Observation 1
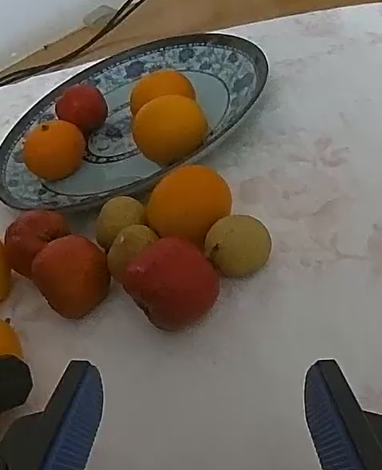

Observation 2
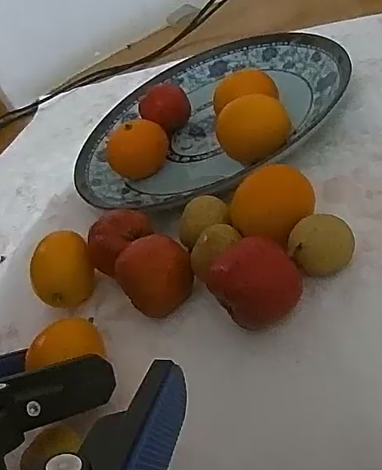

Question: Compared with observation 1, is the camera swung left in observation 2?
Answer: Yes.

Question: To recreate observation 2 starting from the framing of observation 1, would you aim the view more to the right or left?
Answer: Left.

